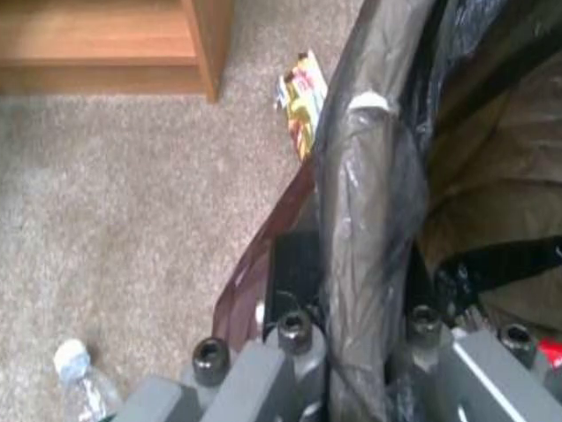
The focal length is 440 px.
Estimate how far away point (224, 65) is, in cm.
69.2
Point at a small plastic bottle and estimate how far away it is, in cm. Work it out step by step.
Pixel: (89, 395)
Opposite edges: (64, 403), (118, 395)
Apparent size = √((118 - 64)² + (403 - 395)²) = 55 px
Real size ≈ 6.6 cm
Distance from the camera = focal length × real size / apparent size = 440 × 6.6 / 55 = 52.8 cm
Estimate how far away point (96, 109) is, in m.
0.679
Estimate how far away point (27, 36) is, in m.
0.659
